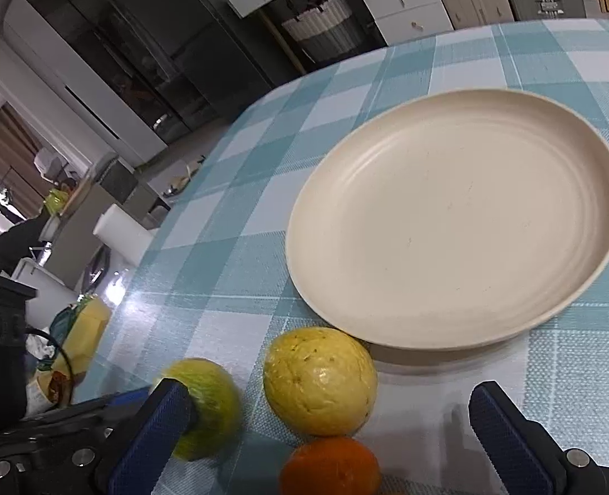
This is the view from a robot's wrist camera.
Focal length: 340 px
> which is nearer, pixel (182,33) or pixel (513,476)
pixel (513,476)
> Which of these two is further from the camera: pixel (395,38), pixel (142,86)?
pixel (142,86)
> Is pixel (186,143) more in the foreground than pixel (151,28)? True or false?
false
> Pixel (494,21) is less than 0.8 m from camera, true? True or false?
false
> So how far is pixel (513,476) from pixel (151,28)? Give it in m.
about 2.55 m
